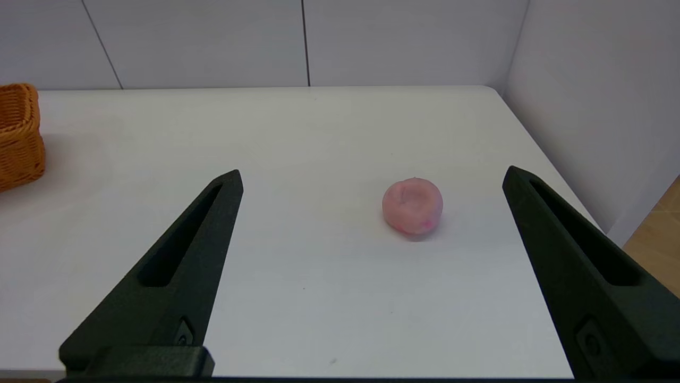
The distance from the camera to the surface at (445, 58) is 61 cm.
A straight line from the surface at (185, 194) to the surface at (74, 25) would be 46 cm long.
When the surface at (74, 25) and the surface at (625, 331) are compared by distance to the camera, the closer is the surface at (625, 331).
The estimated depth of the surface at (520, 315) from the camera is 27 cm.
